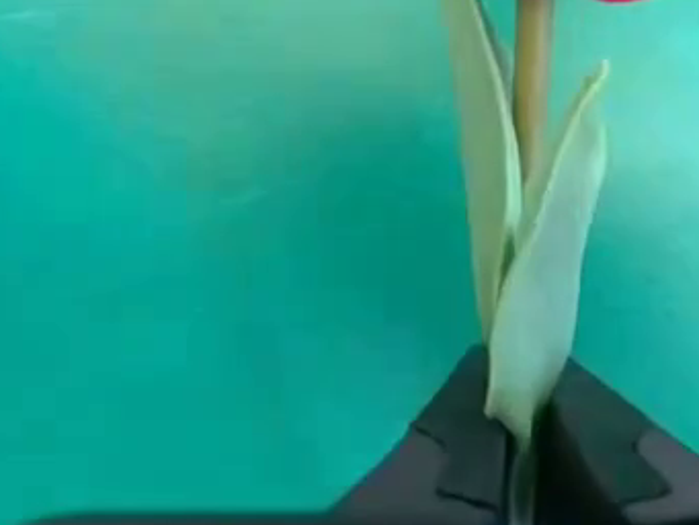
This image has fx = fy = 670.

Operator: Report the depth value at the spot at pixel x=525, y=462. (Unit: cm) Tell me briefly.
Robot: Close to 8.4 cm.
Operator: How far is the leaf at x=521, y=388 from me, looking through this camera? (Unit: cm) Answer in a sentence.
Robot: Its depth is about 8.4 cm.
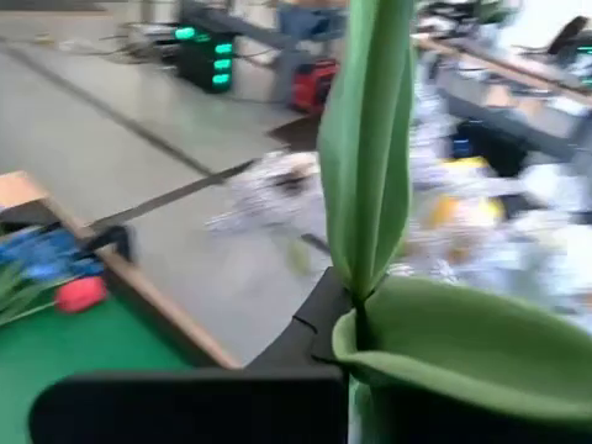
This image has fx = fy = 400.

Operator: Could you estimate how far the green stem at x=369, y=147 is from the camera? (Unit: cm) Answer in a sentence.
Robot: The green stem at x=369, y=147 sits about 8.8 cm away.
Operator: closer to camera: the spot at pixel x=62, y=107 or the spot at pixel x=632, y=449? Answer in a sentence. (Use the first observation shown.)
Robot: The nearer one is the spot at pixel x=632, y=449.
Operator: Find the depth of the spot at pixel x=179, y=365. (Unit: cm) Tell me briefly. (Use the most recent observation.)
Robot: 44.1 cm.
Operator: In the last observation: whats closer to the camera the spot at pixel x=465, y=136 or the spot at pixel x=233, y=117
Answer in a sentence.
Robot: It's the spot at pixel x=465, y=136.
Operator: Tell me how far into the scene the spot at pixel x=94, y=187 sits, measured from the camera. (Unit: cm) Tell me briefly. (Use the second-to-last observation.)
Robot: Roughly 15.7 cm.
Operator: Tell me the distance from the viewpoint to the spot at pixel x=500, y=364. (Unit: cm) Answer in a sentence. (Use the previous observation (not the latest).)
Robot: It's 8.3 cm away.
